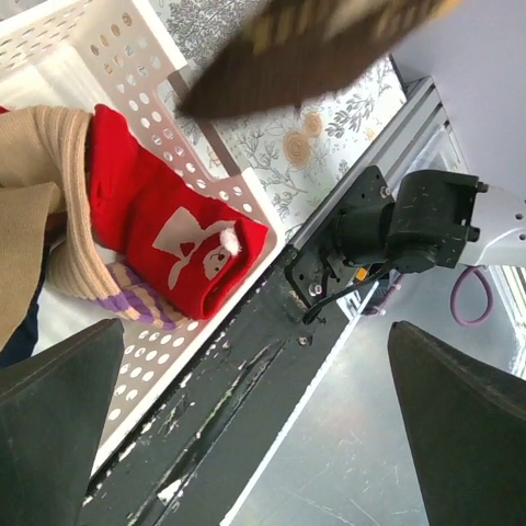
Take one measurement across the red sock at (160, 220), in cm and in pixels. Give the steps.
Actual span ≈ 11.0 cm
Endpoints: (91, 167), (239, 281)
Span in pixels = √((239 − 91)² + (281 − 167)²) = 187 px
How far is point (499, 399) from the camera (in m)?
0.084
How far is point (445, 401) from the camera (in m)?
0.104
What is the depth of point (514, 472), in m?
0.076
